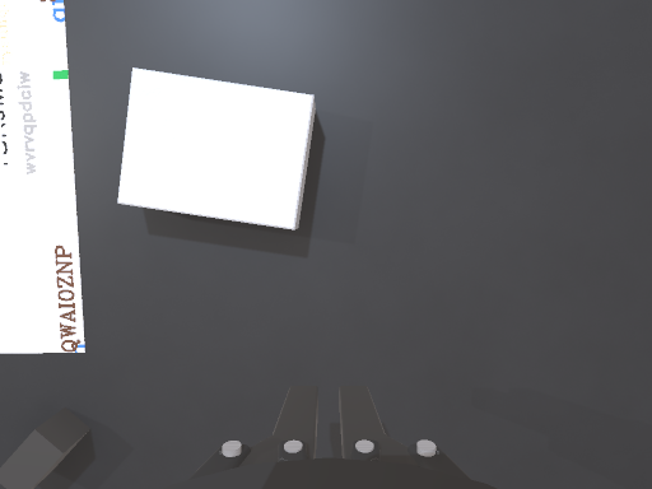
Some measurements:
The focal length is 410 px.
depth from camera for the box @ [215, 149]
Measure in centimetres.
17.9 cm
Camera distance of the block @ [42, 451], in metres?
0.192 m
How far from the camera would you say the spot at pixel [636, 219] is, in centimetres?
20.5 cm
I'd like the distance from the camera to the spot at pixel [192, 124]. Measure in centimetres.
17.8 cm
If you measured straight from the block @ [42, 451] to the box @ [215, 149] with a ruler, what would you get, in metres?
0.165 m
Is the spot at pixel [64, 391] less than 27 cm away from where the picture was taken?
yes
